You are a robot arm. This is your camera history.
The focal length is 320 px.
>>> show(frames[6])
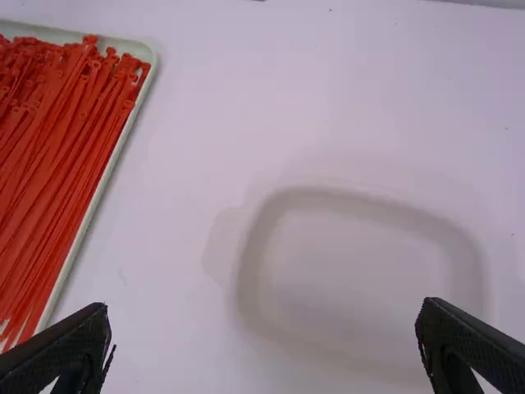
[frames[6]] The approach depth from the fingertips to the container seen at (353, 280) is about 5.7 inches.
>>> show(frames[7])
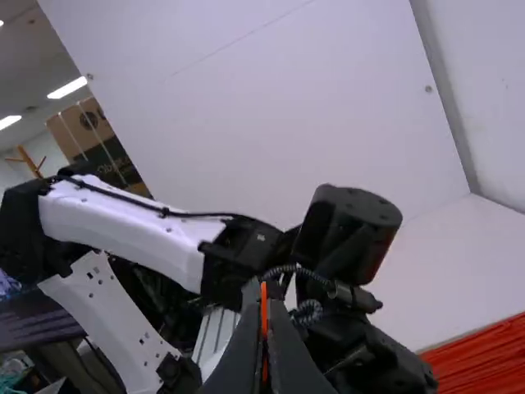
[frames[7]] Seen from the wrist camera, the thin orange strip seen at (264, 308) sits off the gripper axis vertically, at 0.4 inches up.
